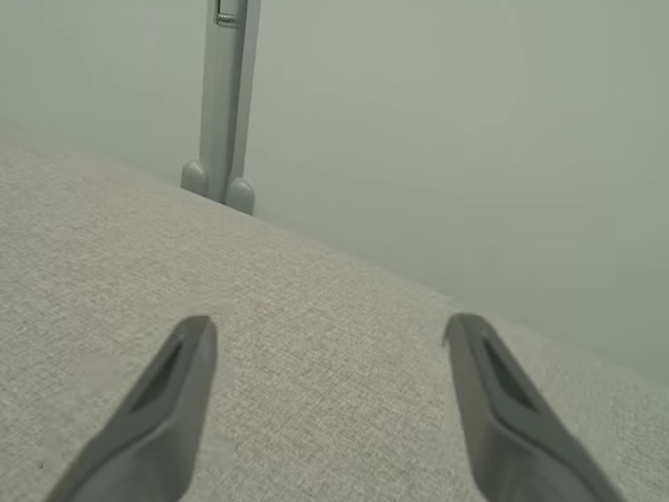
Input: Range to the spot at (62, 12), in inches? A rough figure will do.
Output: About 30 inches.
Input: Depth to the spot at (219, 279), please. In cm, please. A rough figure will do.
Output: Close to 29 centimetres.
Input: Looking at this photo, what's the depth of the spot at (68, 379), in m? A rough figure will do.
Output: Maybe 0.20 metres.
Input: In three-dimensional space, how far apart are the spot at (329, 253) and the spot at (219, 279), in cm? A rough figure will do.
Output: Somewhere around 8 centimetres.
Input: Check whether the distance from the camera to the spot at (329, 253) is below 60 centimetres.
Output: Yep
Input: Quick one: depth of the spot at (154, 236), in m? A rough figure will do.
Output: 0.32 metres, roughly.
